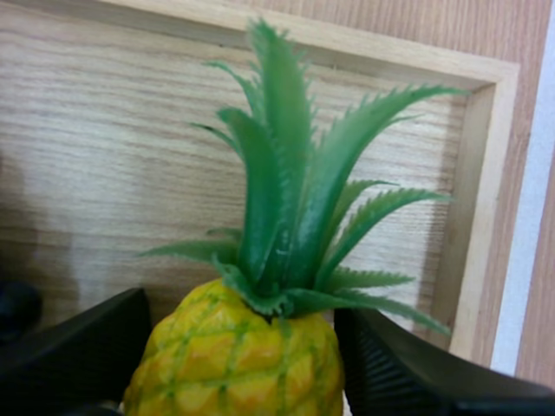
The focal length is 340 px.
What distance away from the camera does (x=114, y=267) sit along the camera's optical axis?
12.0 cm

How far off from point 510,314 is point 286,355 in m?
0.124

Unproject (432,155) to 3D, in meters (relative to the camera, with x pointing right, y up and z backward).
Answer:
(0.059, 0.022, -0.129)

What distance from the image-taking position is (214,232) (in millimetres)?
123

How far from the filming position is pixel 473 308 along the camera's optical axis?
0.118 m

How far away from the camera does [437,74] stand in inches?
4.49

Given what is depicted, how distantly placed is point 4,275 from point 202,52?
0.105 meters

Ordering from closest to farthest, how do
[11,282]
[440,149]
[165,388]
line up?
[165,388], [11,282], [440,149]

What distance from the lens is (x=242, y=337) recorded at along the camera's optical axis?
0.241 ft

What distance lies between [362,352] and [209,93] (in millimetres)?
97

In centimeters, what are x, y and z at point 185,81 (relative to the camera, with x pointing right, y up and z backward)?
(-3.3, 4.6, -11.8)

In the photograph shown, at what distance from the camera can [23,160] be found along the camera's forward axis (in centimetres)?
11.5

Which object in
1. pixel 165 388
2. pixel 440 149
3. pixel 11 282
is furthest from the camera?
pixel 440 149

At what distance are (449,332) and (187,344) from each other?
9.3 centimetres

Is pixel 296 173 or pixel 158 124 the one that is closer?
pixel 296 173

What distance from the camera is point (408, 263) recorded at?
13.1 cm

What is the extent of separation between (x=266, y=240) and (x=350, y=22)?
102mm

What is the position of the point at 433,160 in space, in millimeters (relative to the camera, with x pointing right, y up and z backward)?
(59, 20, -129)

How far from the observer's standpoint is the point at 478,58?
11.2cm

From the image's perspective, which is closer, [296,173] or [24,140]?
[296,173]

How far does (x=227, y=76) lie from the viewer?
0.119 m

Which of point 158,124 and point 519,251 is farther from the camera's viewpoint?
point 519,251
